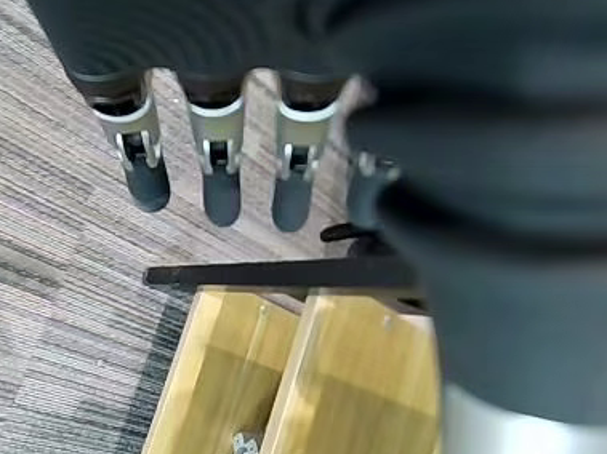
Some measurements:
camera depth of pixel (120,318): 591 mm.
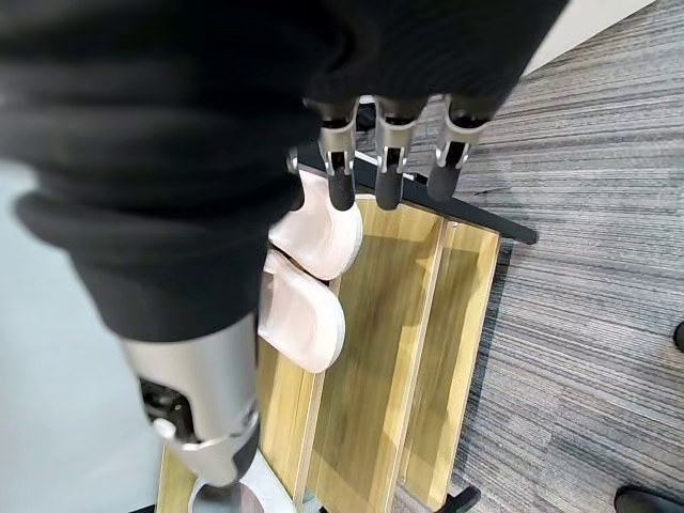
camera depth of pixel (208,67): 41 mm.
